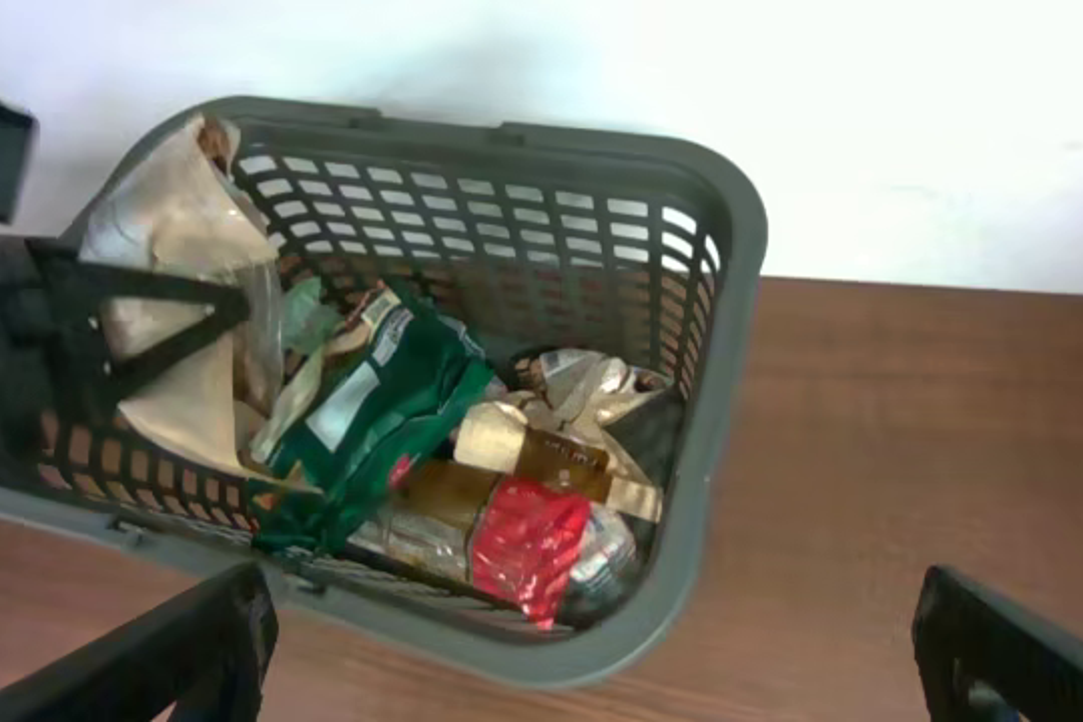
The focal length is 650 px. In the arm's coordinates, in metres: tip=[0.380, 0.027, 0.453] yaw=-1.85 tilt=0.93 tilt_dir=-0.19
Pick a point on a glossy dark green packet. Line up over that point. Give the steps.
Glossy dark green packet: pixel (382, 422)
Going straight down, the gripper lands at: (666, 691)
Offset right in the picture ≈ -0.179 m
Offset up in the picture ≈ 0.157 m
Picture right, in the arm's axes = (cos(yaw), sin(yaw)) = (cos(-1.85), sin(-1.85)) = (-0.276, -0.961)
Picture up, in the arm's axes = (-sin(yaw), cos(yaw)) = (0.961, -0.276)
Move = offset right × picture right + offset up × picture up = -0.179 × (-0.276, -0.961) + 0.157 × (0.961, -0.276) = (0.200, 0.129) m
Target = tip + move = (0.380, 0.027) + (0.200, 0.129) = (0.580, 0.156) m
Distance to move = √(0.200² + 0.129²) = 0.238 m
Already lined up (within 0.02 m)? 0.238 ≥ 0.02, so no
